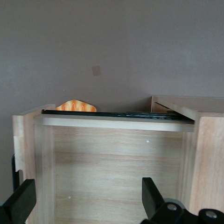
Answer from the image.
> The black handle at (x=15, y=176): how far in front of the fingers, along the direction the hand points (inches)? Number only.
6.3
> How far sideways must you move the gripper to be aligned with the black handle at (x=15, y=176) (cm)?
left 14.7
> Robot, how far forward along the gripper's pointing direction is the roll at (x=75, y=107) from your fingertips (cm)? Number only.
38.7
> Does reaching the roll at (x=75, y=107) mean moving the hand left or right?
left
